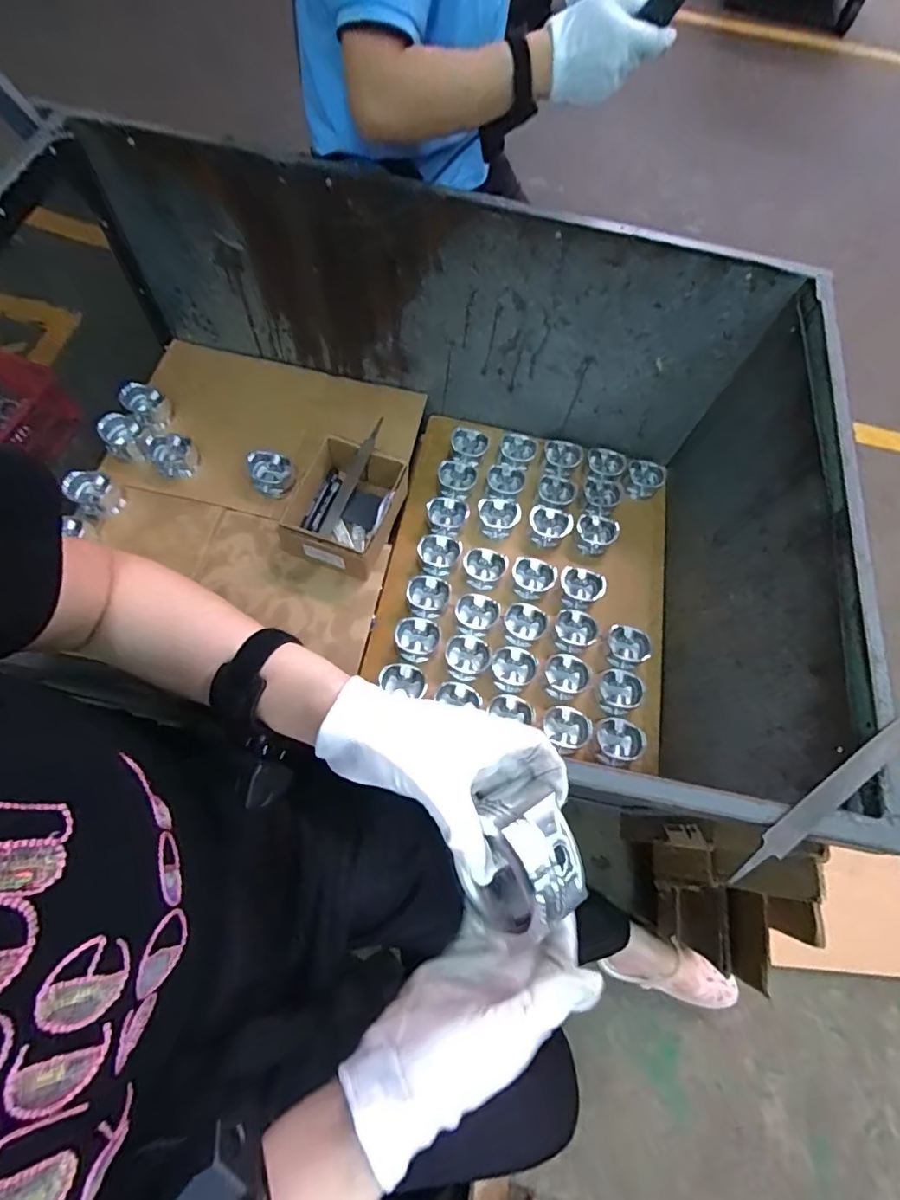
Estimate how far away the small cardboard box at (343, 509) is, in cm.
87.4
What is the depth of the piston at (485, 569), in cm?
91.4
